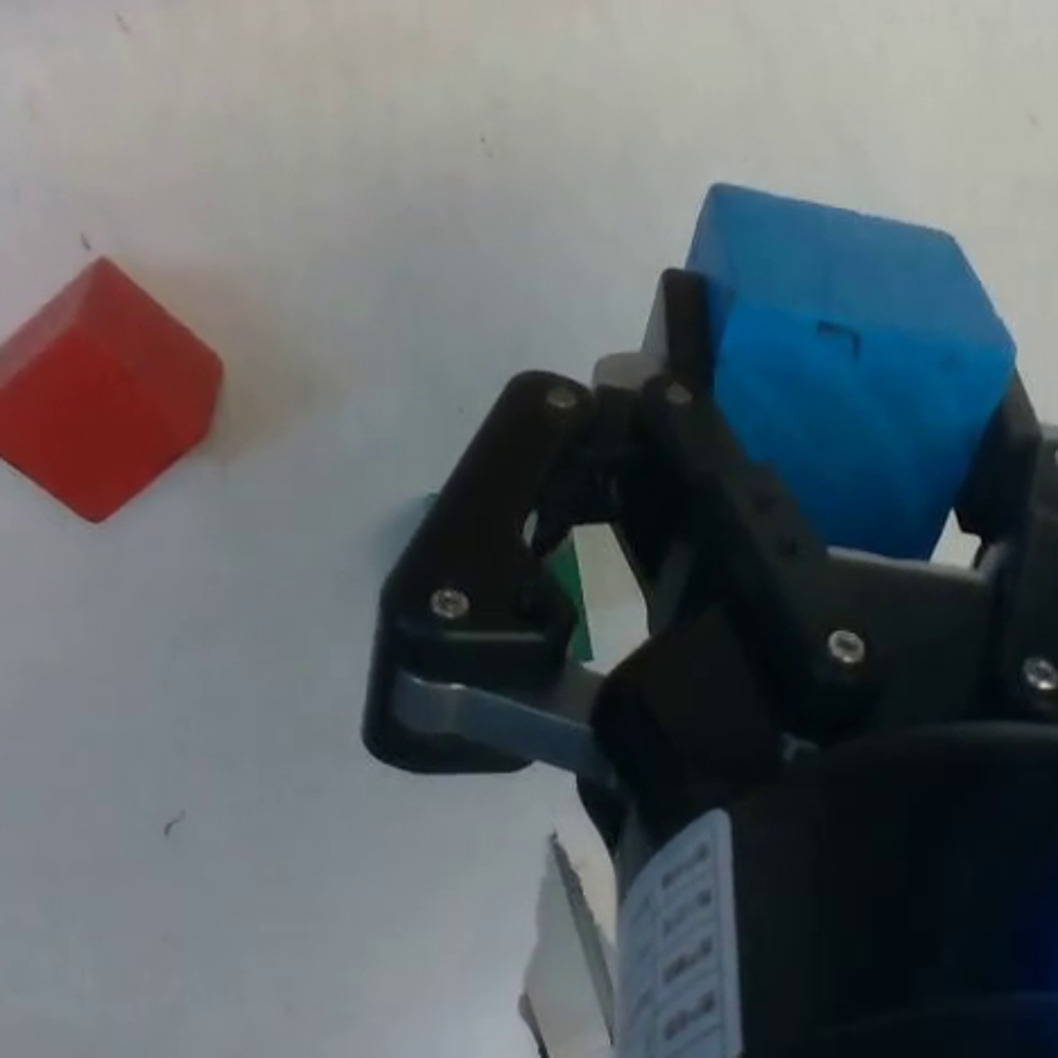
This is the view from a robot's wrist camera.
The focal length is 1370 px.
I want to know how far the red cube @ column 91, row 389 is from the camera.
0.396 m
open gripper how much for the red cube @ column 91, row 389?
0.064 m
